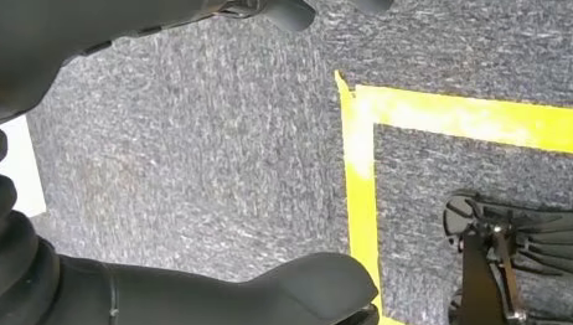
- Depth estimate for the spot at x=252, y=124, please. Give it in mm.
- Looks like 1116 millimetres.
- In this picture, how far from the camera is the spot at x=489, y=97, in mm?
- Looks like 738 millimetres.
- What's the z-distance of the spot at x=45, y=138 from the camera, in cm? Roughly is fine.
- The spot at x=45, y=138 sits about 180 centimetres away.
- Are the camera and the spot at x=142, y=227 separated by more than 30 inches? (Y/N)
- Y
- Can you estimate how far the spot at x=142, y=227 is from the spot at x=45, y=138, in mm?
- Around 500 millimetres, point to point.
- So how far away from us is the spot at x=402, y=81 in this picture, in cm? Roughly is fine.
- It's 83 centimetres away.
